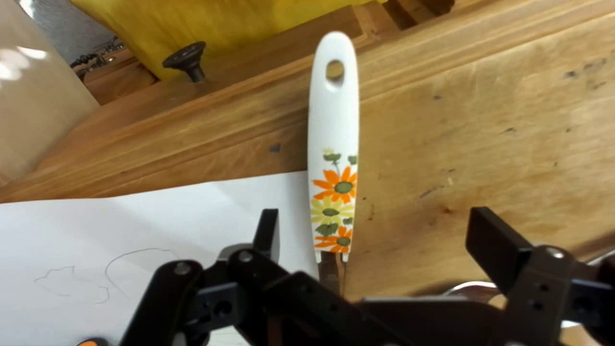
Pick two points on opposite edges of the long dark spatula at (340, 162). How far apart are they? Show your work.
Actual size: about 2.1 cm
Opposite edges: (307, 162), (358, 163)
Size in the image = sqrt((358 - 307)^2 + (163 - 162)^2) = 51 px
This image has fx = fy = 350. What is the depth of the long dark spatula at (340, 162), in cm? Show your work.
Depth = focal length * actual size / size in the image = 350 * 2.1 / 51 = 14.4 cm
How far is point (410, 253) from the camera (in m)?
0.211
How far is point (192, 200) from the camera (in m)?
0.188
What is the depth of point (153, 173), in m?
0.179
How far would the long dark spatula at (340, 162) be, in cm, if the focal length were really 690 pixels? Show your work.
Depth = focal length * actual size / size in the image = 690 * 2.1 / 51 = 28.4 cm
